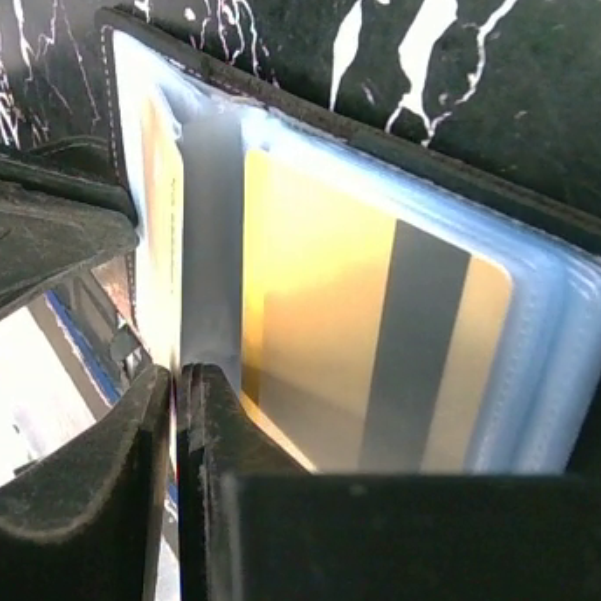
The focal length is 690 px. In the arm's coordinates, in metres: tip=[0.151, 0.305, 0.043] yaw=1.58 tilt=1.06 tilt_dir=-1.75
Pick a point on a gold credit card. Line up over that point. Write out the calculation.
Gold credit card: pixel (373, 317)
Going straight down, the gripper lands at: (186, 369)
Offset right in the image ≈ 0.033 m
Offset up in the image ≈ 0.037 m
Image right, in the arm's axes = (cos(yaw), sin(yaw)) = (cos(1.58), sin(1.58)) = (-0.009, 1.000)
Image up, in the arm's axes = (-sin(yaw), cos(yaw)) = (-1.000, -0.009)
Move = offset right * image right + offset up * image up = 0.033 * (-0.009, 1.000) + 0.037 * (-1.000, -0.009) = (-0.037, 0.033) m
Target = tip + move = (0.151, 0.305) + (-0.037, 0.033) = (0.114, 0.338) m
Distance to move = sqrt((-0.037)^2 + 0.033^2) = 0.050 m
Already lined up (within 0.02 m)? 0.050 >= 0.02, so no
